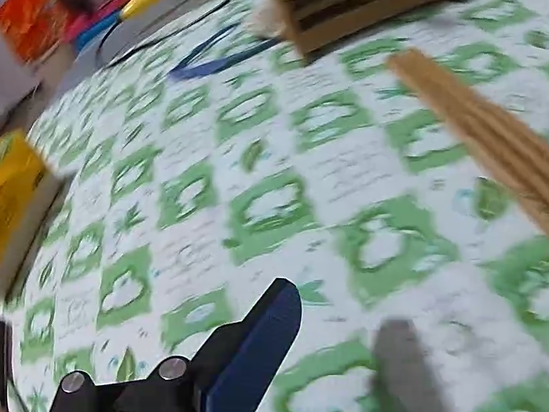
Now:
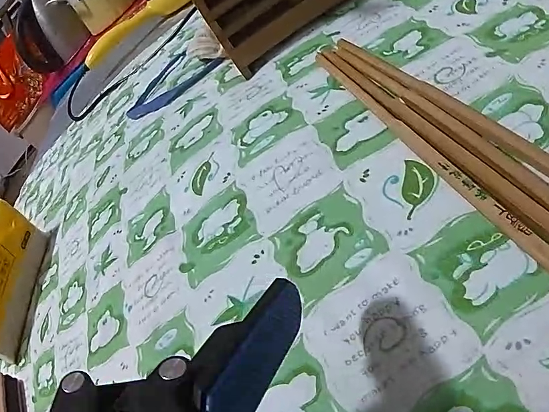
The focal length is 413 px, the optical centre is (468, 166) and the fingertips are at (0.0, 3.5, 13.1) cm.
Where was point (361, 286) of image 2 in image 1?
[427, 289]
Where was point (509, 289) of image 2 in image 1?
out of view
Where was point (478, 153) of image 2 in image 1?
out of view
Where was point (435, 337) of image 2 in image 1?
[500, 346]
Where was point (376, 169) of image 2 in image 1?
[448, 180]
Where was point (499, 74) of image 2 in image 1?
out of view
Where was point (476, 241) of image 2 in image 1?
[544, 262]
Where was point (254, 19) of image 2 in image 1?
[326, 8]
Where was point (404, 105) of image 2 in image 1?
[477, 124]
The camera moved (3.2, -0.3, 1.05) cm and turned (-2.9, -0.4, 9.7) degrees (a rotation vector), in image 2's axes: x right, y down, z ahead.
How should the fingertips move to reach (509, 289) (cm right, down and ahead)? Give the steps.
In image 1: out of view, so can't triangulate
Depth ≈ 12.8 cm
Right of the camera = (x - centre x) * depth / focal length = (509 - 468) * 12.8 / 413 = 1.3 cm
Down from the camera = (y - centre y) * depth / focal length = (289 - 166) * 12.8 / 413 = 3.8 cm
Offset = (right, down, depth) - fingertips = (1.3, 3.8, 12.8) - (0.0, 3.5, 13.1) = (1.3, 0.3, -0.3) cm
If I closed now, would that point be between the fingertips? yes
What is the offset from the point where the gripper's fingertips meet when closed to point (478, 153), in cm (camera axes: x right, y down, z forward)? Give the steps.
In image 1: out of view, so can't triangulate
Depth ≈ 16.3 cm
Right of the camera = (x - centre x) * depth / focal length = (478 - 468) * 16.3 / 413 = 0.4 cm
Down from the camera = (y - centre y) * depth / focal length = (153 - 166) * 16.3 / 413 = -0.5 cm
Offset = (right, down, depth) - fingertips = (0.4, -0.5, 16.3) - (0.0, 3.5, 13.1) = (0.4, -4.0, 3.2) cm
If I closed now, would that point be between the fingertips? no
